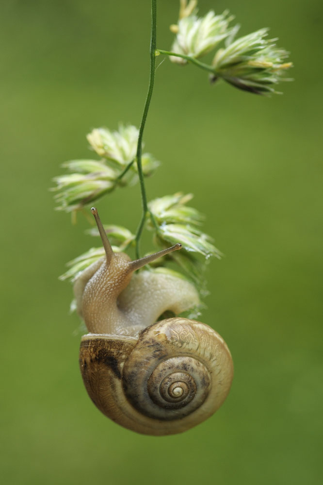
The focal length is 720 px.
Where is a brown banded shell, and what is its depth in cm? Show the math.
Location: (158, 376)
Endpoints: (83, 378), (233, 371)
Span in pixels = √((233 - 83)² + (378 - 371)²) = 150 px
Real span ≈ 1.6 cm
Depth = focal length × real span / span in pixels = 720 × 1.6 / 150 = 7.7 cm
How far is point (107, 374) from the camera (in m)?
0.076
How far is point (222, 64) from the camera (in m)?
0.074
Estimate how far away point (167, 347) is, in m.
0.075
